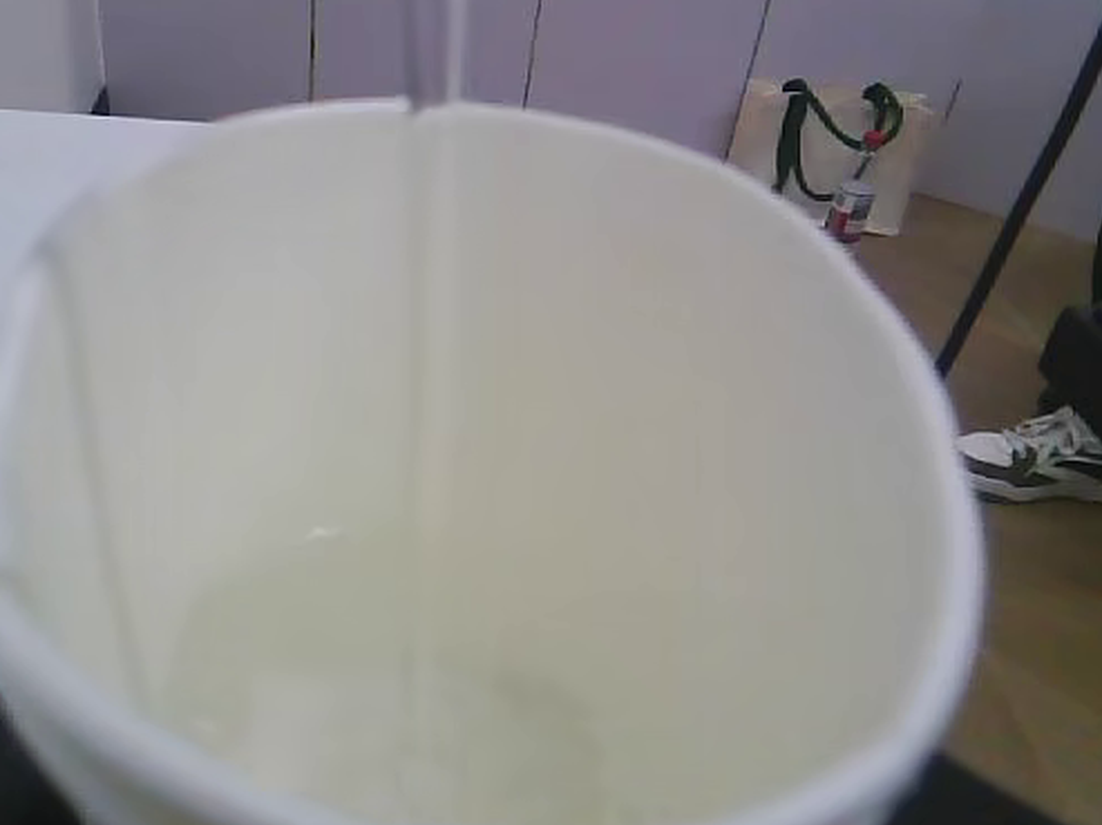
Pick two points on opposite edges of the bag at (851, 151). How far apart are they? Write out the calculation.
Physical size ≈ 32.8 cm
Edge pixels: (737, 119), (918, 171)
Apparent size = √((918 - 737)² + (171 - 119)²) = 188 px
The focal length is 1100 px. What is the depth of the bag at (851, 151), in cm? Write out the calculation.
Depth = focal length · physical size / apparent size = 1100 · 32.8 / 188 = 191.9 cm
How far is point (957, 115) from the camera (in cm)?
181.5
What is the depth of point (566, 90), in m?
1.711
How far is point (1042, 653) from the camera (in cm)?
115.5
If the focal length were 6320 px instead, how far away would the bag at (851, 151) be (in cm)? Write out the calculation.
Depth = focal length · physical size / apparent size = 6320 · 32.8 / 188 = 1102.6 cm
